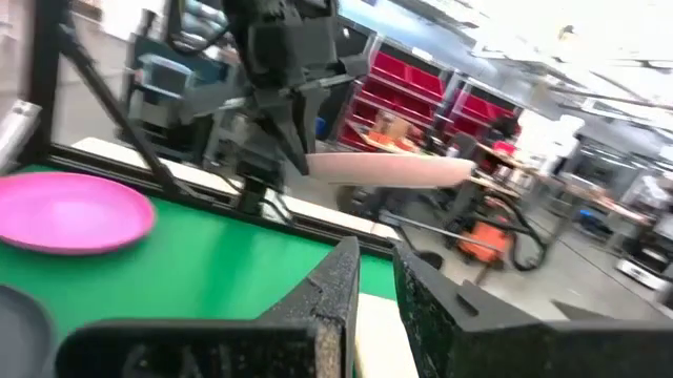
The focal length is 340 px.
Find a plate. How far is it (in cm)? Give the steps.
Pixel: (389, 167)
Edge pixels: (390, 153), (390, 186)
Size in pixels = 186 - 153 = 33 px
Actual size ≈ 2.8 cm
Depth = focal length · actual size / size in pixels = 340 · 2.8 / 33 = 28.8 cm
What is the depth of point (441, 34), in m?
4.506
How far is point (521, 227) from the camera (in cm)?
299.7
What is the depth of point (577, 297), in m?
3.230
